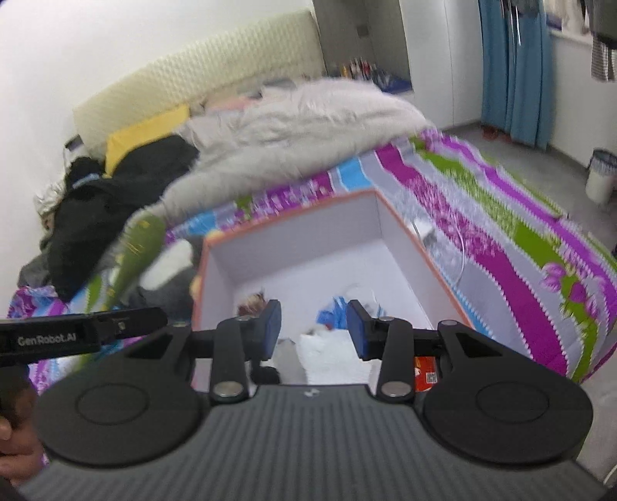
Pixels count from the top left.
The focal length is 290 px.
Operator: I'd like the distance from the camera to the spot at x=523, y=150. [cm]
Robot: Estimated at 160.0 centimeters.
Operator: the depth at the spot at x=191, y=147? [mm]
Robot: I'd estimate 958 millimeters.
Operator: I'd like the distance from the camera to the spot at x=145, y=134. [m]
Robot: Estimated at 1.539 meters.
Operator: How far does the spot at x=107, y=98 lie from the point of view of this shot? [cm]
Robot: 144.5 centimeters from the camera.
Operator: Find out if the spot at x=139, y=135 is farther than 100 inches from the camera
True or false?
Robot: False.
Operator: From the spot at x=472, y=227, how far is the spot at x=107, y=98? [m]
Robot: Somewhere around 2.215 meters.
